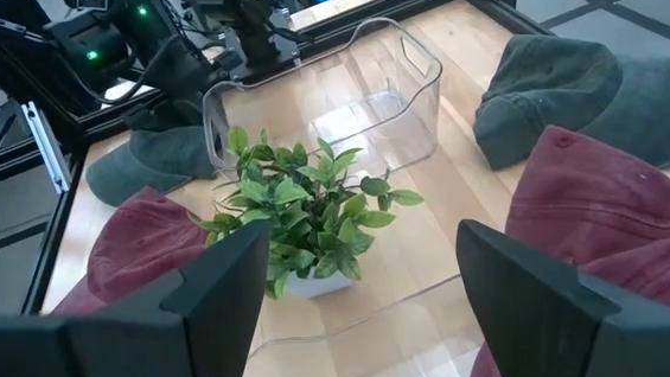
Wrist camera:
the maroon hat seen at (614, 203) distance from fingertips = 13.8cm.
